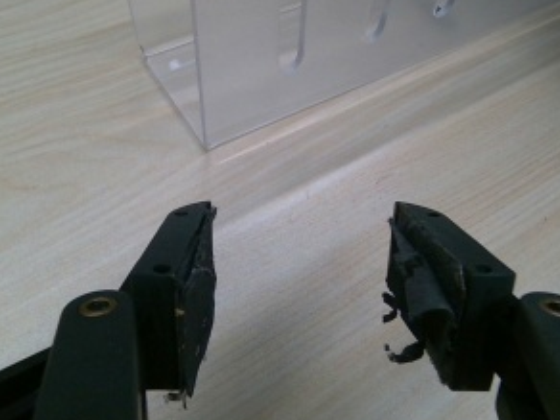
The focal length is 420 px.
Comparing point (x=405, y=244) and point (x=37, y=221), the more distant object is point (x=37, y=221).
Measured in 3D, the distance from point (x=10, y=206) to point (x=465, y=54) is 21.8 cm.
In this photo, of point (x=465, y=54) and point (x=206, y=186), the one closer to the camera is point (x=206, y=186).
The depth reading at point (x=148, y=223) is 14.8 cm.
